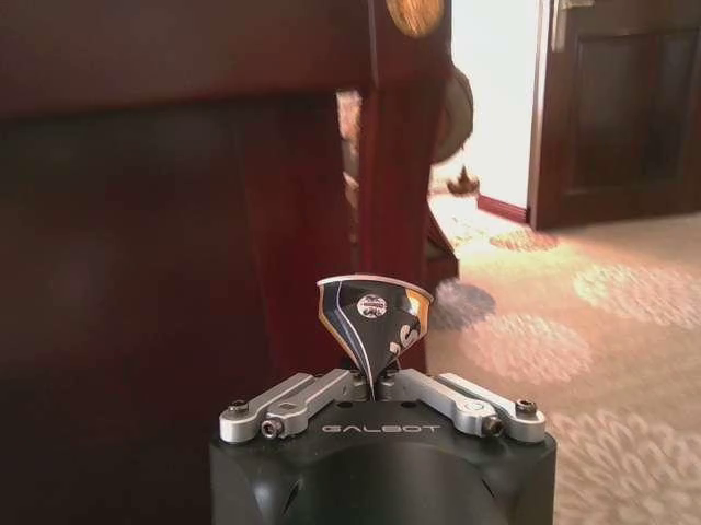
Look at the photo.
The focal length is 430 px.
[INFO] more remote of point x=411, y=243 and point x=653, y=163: point x=653, y=163
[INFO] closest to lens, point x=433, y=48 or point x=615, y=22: point x=433, y=48
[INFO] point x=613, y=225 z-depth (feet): 6.2
